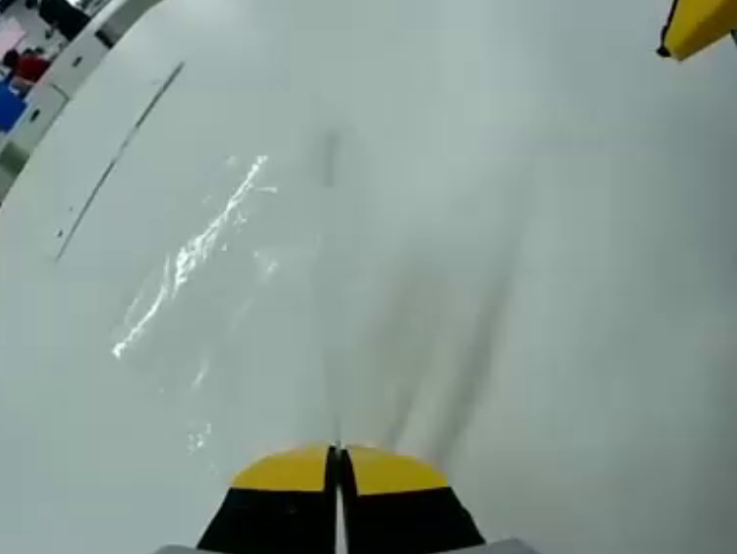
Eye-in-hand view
Distance, the point at x=519, y=87 to the white table near x=598, y=290 in millimeters? A rough figure will do.
133 mm
I need the depth offset of the white table near x=598, y=290 relative to the point at x=351, y=464, please. (in millimeters) A rough figure will do.
53 mm
Does the camera see the point at x=247, y=318 from a shorter distance than the point at x=347, y=405?
nope
How far off is the point at x=347, y=405 from the point at x=249, y=383 in millimeters? A rough figure will do.
58 mm
Please verify whether the lens is less than 100 mm from the point at x=249, y=383.
nope
Which is at a greater distance from the camera, the point at x=194, y=152 or the point at x=519, y=87?
the point at x=194, y=152
depth from camera for the point at x=38, y=460
(in millimeters) A rough figure will do.
252 mm
